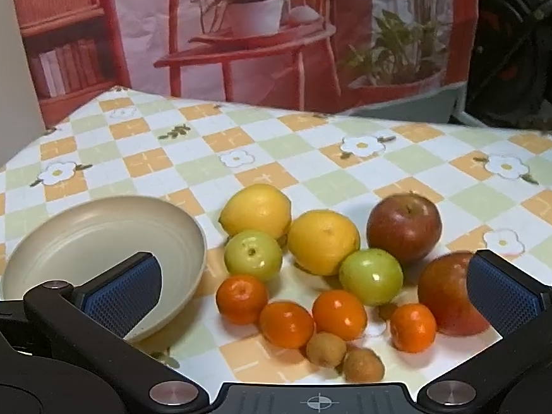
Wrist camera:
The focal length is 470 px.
> Before I do anything, I need to know how wide the green fruit seen at x=372, y=274 is. [millimeters] No need to be exact. Just the number.
49
